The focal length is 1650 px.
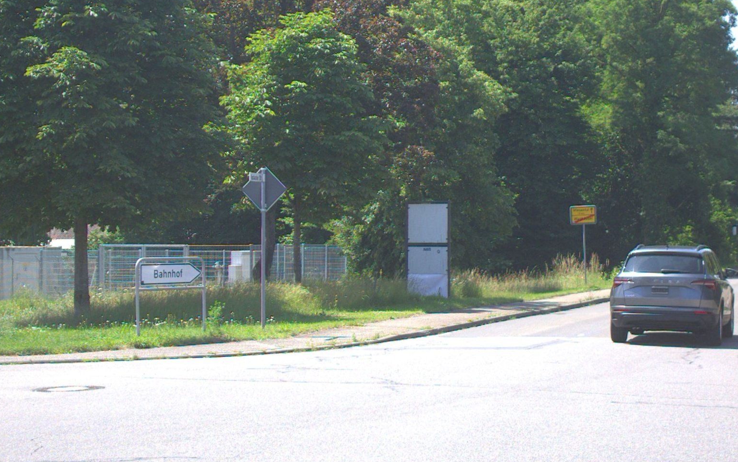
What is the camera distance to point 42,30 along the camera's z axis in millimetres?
33565

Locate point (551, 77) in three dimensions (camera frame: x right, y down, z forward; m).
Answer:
(8.82, -7.34, 79.53)

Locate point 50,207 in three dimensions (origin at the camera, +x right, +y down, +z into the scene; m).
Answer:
(-6.75, -0.49, 34.85)

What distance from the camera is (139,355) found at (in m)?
23.1

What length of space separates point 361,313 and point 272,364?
12.7 metres

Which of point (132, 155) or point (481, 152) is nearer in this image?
point (132, 155)

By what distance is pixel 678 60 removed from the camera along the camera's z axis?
79198mm

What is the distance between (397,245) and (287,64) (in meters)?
21.0

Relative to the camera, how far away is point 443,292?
41.5m

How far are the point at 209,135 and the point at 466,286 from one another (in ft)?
39.1

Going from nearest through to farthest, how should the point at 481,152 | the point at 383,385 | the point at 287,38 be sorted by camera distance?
the point at 383,385 → the point at 287,38 → the point at 481,152

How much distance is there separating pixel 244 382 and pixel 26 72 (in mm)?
16253

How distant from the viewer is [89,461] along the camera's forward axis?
11.2 m

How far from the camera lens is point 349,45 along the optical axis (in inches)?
1508

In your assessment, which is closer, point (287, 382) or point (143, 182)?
point (287, 382)

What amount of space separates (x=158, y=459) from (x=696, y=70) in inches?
2793

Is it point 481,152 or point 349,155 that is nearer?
point 349,155

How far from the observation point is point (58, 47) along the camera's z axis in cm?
3281

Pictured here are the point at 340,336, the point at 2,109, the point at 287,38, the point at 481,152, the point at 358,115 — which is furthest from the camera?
the point at 481,152

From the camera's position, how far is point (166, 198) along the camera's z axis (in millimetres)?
34117

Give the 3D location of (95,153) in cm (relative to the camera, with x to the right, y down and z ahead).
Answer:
(-539, -152, 3250)

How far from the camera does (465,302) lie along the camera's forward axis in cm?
3860

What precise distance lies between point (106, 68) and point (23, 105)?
1.79 meters
